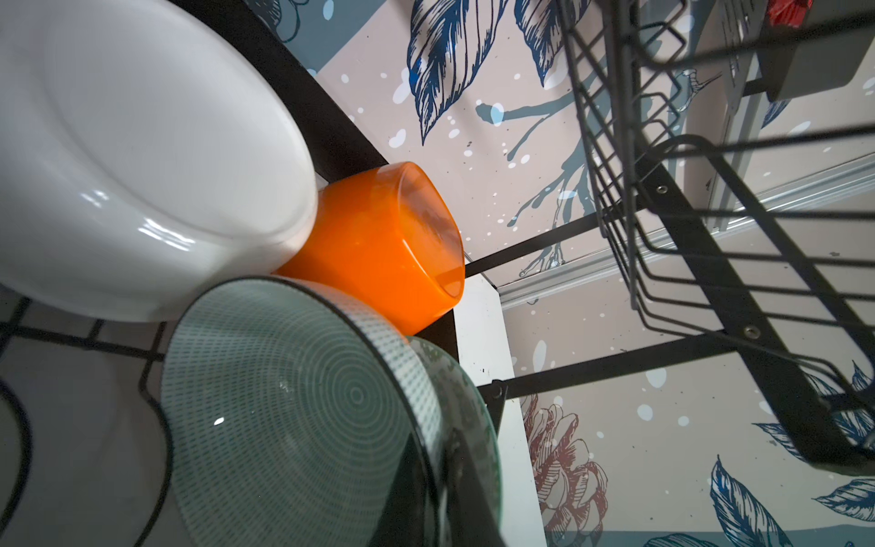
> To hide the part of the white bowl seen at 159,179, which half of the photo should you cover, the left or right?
left
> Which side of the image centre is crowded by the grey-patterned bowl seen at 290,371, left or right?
left
